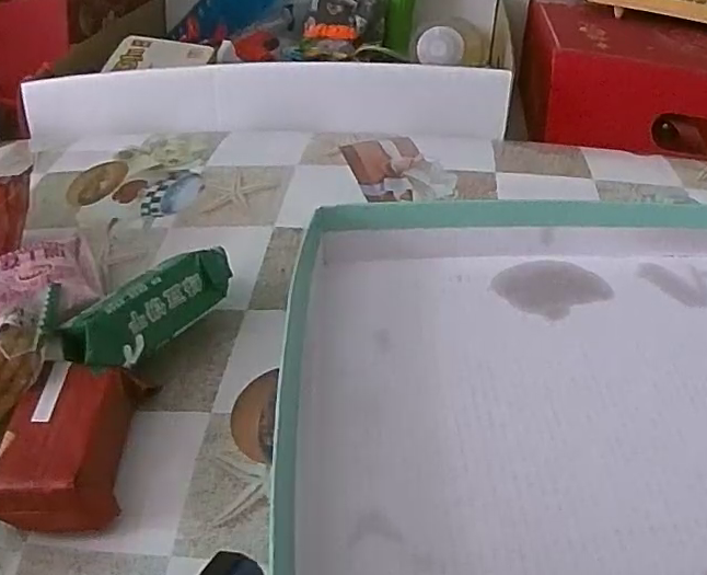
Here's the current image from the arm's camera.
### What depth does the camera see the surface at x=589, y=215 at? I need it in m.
0.323

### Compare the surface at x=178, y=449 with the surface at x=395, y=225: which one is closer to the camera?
surface at x=178, y=449

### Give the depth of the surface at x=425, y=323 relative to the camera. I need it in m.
0.292

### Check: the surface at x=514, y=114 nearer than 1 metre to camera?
Yes.

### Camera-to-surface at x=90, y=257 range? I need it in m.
0.318

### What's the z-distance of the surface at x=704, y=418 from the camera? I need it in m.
0.234

